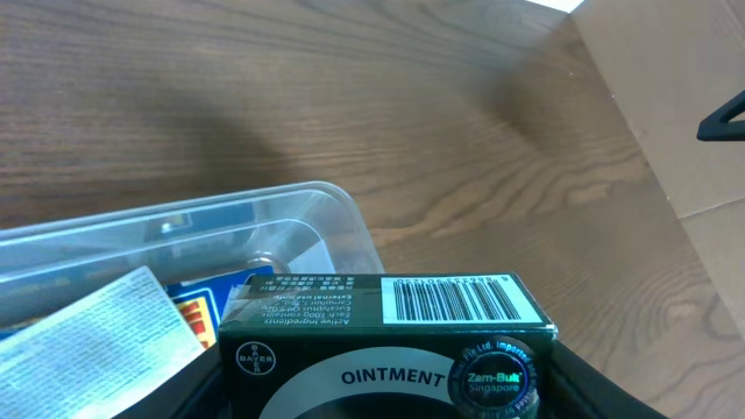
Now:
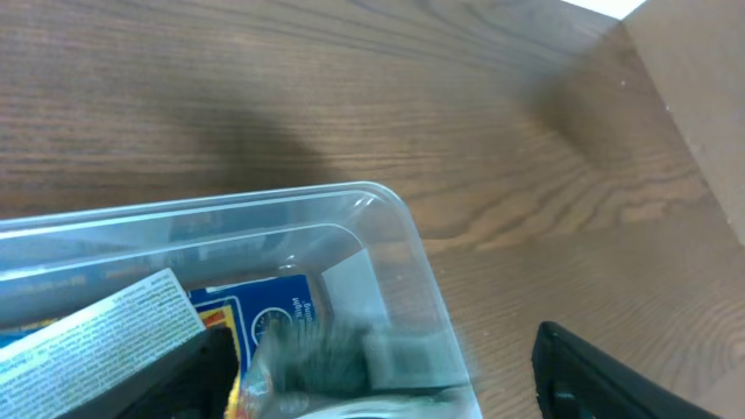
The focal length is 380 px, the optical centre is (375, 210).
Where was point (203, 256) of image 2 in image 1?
[176, 254]
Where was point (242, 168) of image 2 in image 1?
[210, 171]
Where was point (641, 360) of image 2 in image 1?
[586, 326]
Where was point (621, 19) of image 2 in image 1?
[569, 12]
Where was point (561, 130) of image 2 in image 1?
[512, 121]
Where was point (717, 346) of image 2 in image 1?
[654, 310]
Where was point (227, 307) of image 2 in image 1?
[201, 298]
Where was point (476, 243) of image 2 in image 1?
[433, 230]
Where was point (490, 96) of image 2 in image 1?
[444, 92]
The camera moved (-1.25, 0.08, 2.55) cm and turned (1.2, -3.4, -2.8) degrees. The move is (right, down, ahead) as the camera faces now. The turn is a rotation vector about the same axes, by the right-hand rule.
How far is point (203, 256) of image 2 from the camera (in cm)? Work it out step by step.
Match in image 1: (176, 254)
Lens distortion: small
Corrected for the turn = (176, 254) rotated by (-1.2, 3.4, 2.8) degrees = (201, 252)
Disparity in y = 252 − 256 = -4 px, too small to triangulate
Depth ≈ 17.9 cm
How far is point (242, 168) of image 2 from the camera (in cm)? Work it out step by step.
Match in image 1: (210, 171)
Lens distortion: small
Corrected for the turn = (210, 171) rotated by (-1.2, 3.4, 2.8) degrees = (238, 173)
Disparity in y = 173 − 168 = 5 px, too small to triangulate
Depth ≈ 24.3 cm
